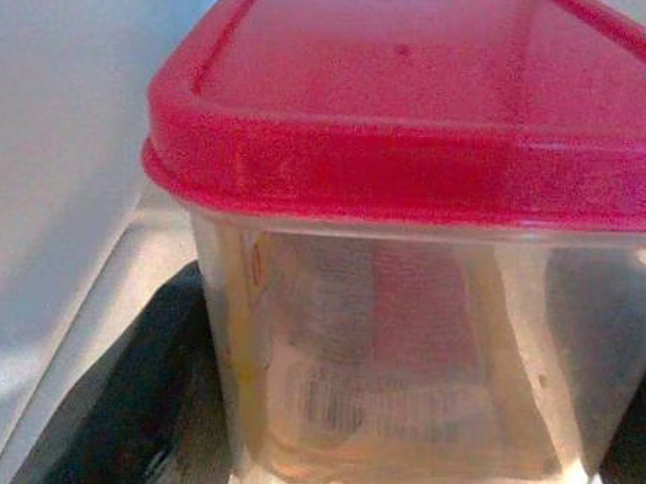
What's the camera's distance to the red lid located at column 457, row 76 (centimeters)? 8.2 centimeters
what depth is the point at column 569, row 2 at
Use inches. 3.8 inches
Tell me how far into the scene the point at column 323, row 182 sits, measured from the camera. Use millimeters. 55 millimeters
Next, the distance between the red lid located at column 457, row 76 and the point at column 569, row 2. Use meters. 0.032 meters
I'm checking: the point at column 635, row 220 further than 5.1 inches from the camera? no
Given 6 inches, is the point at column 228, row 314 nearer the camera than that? yes
